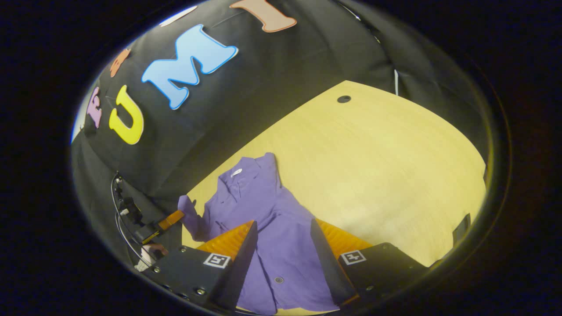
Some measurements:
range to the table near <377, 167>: 24.6 cm
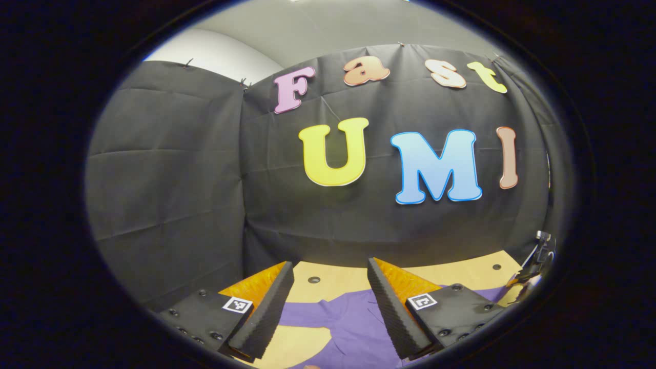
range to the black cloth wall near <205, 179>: 82.6 cm
